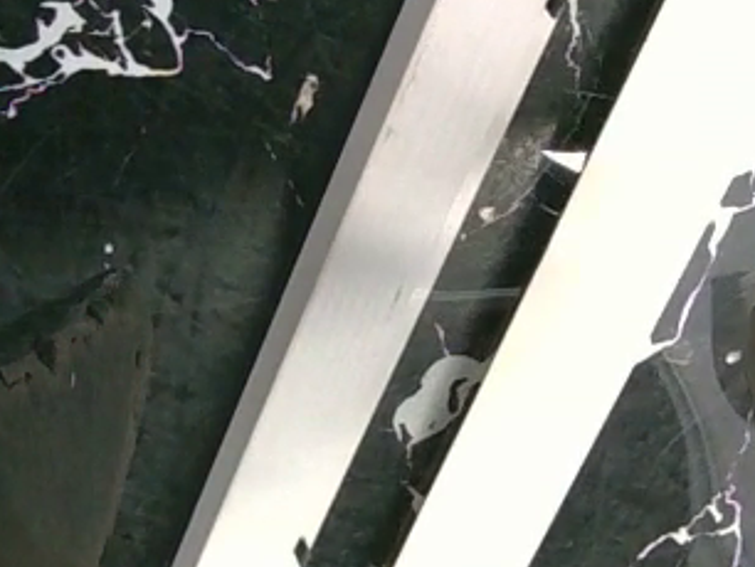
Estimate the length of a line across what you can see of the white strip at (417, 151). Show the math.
True size ≈ 2.2 cm
Endpoints: (356, 124), (480, 179)
Size in the image = √((480 - 356)² + (179 - 124)²) = 136 px
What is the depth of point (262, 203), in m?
0.17
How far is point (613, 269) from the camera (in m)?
0.19
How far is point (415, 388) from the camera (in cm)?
19.1
